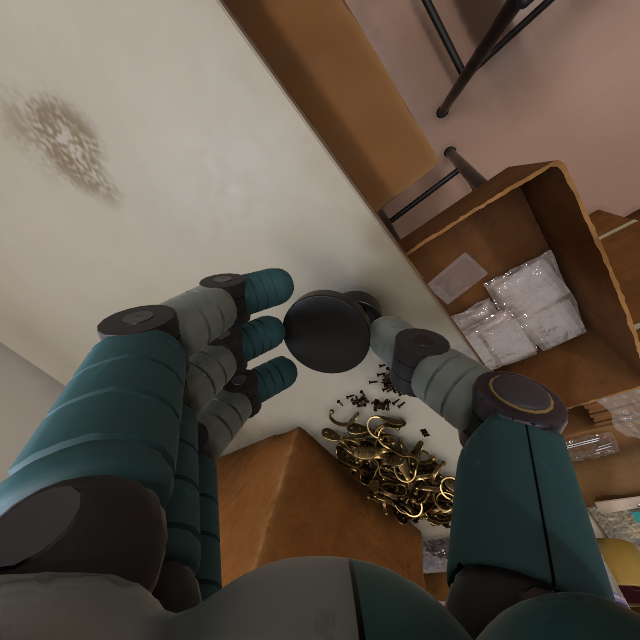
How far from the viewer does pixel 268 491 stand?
35.5 cm

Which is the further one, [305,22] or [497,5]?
[497,5]

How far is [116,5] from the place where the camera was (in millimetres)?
199

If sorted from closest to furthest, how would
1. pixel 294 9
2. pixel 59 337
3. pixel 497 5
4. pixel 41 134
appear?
pixel 41 134, pixel 294 9, pixel 59 337, pixel 497 5

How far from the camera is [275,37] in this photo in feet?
1.237

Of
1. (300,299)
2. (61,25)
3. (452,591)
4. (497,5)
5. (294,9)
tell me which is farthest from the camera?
(497,5)

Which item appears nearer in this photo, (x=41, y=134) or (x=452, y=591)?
(x=452, y=591)

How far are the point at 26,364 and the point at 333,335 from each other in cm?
64.9

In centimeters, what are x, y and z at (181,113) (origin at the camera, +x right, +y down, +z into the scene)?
(-11.7, -17.4, 22.8)

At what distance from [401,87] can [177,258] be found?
825 millimetres

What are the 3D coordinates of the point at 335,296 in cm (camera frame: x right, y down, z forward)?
(1.1, -1.6, 18.4)

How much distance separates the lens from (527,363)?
50.9cm

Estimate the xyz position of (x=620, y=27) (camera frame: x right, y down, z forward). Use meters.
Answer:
(0.691, -0.673, 0.623)

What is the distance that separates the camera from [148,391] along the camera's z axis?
76 mm

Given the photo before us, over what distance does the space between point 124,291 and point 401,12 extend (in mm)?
923

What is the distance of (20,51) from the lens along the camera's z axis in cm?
22.7

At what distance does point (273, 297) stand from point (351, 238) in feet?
0.398

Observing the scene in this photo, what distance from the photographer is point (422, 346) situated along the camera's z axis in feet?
0.512

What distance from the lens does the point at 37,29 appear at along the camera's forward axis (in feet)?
0.711

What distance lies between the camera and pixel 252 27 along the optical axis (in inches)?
14.81

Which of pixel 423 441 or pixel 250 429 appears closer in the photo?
pixel 423 441

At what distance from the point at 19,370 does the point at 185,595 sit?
677mm

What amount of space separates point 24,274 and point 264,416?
15.21 inches
